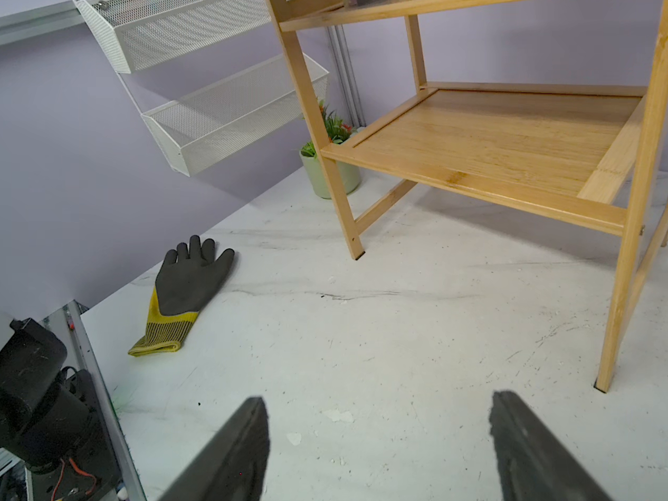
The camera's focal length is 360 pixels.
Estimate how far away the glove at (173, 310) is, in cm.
60.4
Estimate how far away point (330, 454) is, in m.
0.338
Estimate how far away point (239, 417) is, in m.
0.083
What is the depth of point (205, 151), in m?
0.602
